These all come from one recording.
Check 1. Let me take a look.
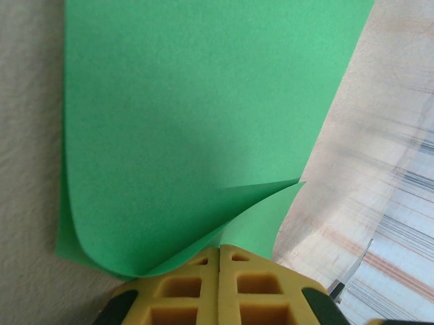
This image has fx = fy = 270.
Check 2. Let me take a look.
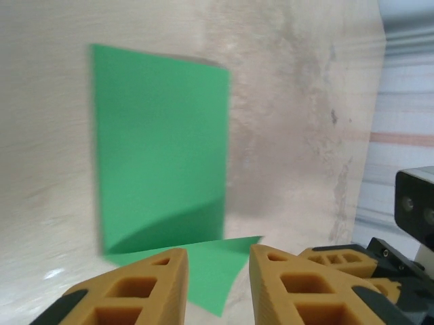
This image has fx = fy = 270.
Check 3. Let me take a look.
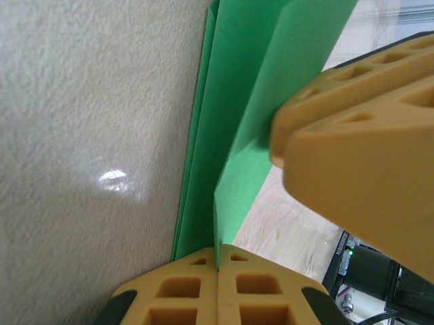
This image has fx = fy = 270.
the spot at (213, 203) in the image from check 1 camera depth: 81 millimetres
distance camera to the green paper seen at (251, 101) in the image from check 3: 71 millimetres
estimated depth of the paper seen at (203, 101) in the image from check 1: 62 millimetres
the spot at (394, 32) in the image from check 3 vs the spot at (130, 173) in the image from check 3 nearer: The spot at (130, 173) in the image from check 3
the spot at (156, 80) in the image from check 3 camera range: 63 millimetres
